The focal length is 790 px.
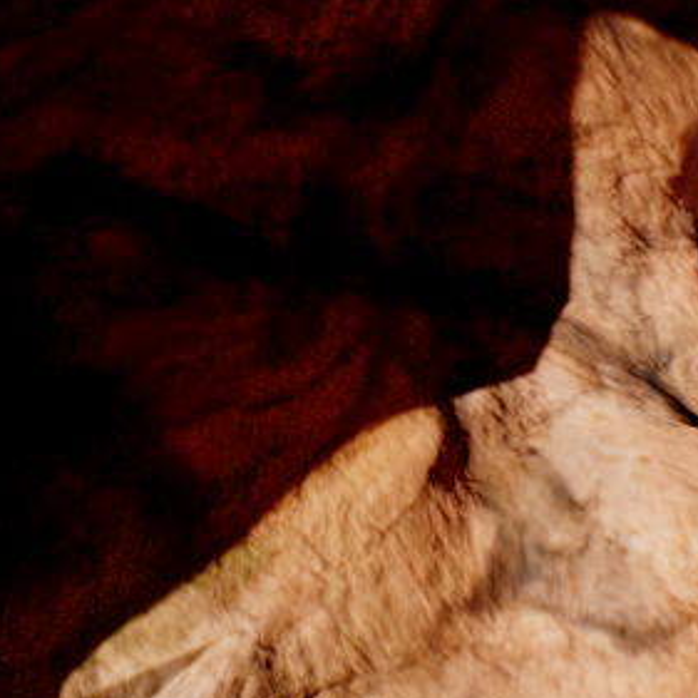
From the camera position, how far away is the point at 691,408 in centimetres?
448

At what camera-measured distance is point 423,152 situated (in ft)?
15.1

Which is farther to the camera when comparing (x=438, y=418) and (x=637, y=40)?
(x=637, y=40)

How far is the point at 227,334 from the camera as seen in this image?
11.0ft

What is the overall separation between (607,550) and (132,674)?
80.4 inches

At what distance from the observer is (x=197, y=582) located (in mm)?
3093

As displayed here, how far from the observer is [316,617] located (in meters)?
3.18

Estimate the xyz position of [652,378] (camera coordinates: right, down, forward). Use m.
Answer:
(1.59, 0.13, 4.48)

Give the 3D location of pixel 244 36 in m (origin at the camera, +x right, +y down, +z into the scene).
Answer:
(-0.53, -1.58, 3.82)

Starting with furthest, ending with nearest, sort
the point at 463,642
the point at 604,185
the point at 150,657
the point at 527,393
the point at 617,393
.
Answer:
the point at 604,185
the point at 617,393
the point at 527,393
the point at 463,642
the point at 150,657

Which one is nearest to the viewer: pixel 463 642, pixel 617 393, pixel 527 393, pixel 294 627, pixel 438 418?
pixel 294 627

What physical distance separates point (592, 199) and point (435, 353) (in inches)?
64.1

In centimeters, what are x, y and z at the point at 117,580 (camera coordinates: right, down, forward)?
(-84, 82, 290)

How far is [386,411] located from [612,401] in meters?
1.29

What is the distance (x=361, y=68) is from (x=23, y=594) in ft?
10.1

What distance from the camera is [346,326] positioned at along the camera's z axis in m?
3.60

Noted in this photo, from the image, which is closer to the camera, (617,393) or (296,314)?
(296,314)

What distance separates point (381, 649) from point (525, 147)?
2900 mm

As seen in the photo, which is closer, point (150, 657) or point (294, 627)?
point (150, 657)

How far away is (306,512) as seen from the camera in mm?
3365

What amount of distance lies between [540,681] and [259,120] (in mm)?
2803

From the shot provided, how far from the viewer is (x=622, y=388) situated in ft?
14.1

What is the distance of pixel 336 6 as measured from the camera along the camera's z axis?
4.10 metres
